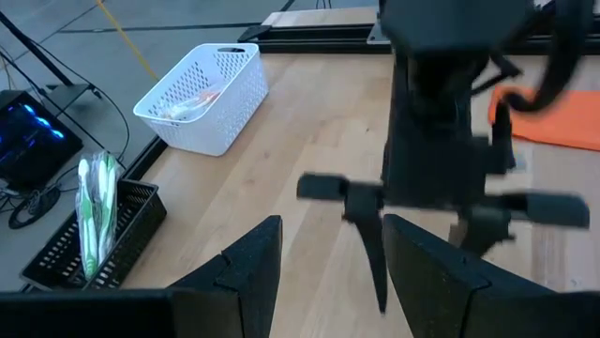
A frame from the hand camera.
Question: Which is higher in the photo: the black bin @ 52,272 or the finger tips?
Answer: the finger tips

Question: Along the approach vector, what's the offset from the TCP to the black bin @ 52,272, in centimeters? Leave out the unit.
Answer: 21.8

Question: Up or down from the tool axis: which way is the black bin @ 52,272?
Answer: down

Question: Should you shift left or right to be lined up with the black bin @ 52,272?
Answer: left

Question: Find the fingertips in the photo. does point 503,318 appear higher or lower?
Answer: lower

